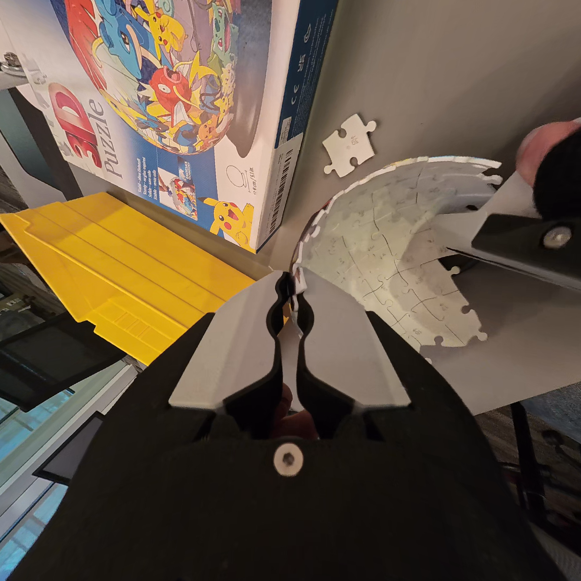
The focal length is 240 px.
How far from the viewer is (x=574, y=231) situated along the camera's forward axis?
6.5 cm

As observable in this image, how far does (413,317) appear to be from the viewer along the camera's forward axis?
17.9cm

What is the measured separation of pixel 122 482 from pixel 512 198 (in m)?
0.158

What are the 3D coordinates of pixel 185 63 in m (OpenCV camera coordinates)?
(-0.054, -0.117, 0.126)

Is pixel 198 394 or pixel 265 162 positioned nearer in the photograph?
pixel 198 394

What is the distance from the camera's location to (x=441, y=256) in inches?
6.79

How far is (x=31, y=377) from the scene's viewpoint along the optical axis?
94.9cm

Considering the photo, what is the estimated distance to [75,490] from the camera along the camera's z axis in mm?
48

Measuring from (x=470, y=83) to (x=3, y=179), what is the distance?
2985 millimetres

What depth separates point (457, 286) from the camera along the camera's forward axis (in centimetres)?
19.2

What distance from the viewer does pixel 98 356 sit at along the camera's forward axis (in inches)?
43.74

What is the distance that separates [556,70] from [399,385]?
15.9 centimetres

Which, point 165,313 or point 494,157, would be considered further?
point 165,313

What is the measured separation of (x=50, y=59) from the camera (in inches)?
6.08

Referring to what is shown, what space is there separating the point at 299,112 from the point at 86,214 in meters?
0.266

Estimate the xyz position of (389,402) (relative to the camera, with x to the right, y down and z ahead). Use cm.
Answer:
(2.6, 2.9, 6.3)

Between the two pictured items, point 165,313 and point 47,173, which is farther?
point 47,173

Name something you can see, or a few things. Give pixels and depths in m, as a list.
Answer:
- barcode label (279, 192): 0.179 m
- puzzle ball shell (386, 239): 0.173 m
- puzzle box (176, 126): 0.152 m
